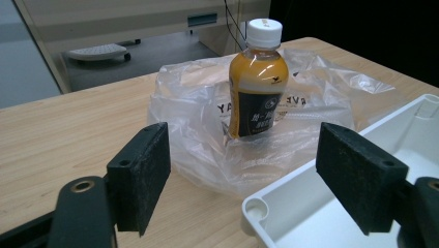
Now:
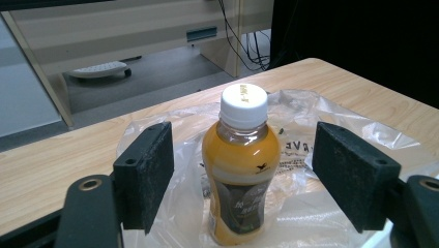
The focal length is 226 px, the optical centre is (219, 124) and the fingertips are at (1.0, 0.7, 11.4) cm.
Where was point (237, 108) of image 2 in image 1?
[261, 29]
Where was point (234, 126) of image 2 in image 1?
[257, 46]
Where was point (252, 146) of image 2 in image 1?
[269, 62]
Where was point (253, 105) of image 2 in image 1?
[272, 28]
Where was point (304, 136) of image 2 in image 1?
[302, 93]
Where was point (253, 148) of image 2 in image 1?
[270, 63]
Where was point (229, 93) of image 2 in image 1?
[254, 22]
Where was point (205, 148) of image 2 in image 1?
[233, 68]
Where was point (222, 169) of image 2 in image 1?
[246, 81]
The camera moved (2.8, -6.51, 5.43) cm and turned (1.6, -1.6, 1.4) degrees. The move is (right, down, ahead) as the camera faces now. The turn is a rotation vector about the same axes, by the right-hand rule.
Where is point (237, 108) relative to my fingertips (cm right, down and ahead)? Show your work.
Same point in image 1: (261, 29)
Lens distortion: small
Corrected for the turn = (261, 29) rotated by (-1.6, 1.6, -1.4) degrees = (265, 35)
Shift in y = 35 - 108 = -73 px
Pixels from centre = 35 - 124 = -89 px
Depth = (focal length × move down - pixels from centre × move ahead) / shift = (226 × (-6.51) - (-89) × 5.43) / (-73) = (-1471.26 - (-483.27)) / (-73) = -987.99 / (-73) = 13.5 cm
Right of the camera = (x - centre x) × depth / focal length = (237 - 219) × 13.5 / 226 = 1.1 cm
Down from the camera = (y - centre y) × depth / focal length = (108 - 124) × 13.5 / 226 = -1.0 cm
From the fingertips = (right, down, depth) - fingertips = (1.1, -1.0, 13.5) - (1.0, 0.7, 11.4) = (0.1, -1.7, 2.1) cm
Would closing now pinch that exact spot? no
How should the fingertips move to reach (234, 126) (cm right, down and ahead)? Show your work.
Same point in image 1: (257, 46)
Lens distortion: small
Corrected for the turn = (257, 46) rotated by (-1.6, 1.6, -1.4) degrees = (261, 52)
Shift in y = 52 - 126 = -74 px
Pixels from centre = 52 - 124 = -72 px
Depth = (focal length × move down - pixels from centre × move ahead) / shift = (226 × (-6.51) - (-72) × 5.43) / (-74) = (-1471.26 - (-390.96)) / (-74) = -1080.3 / (-74) = 14.6 cm
Right of the camera = (x - centre x) × depth / focal length = (234 - 219) × 14.6 / 226 = 1.0 cm
Down from the camera = (y - centre y) × depth / focal length = (126 - 124) × 14.6 / 226 = 0.1 cm
From the fingertips = (right, down, depth) - fingertips = (1.0, 0.1, 14.6) - (1.0, 0.7, 11.4) = (0.0, -0.6, 3.2) cm
Would closing now pinch that exact spot? no
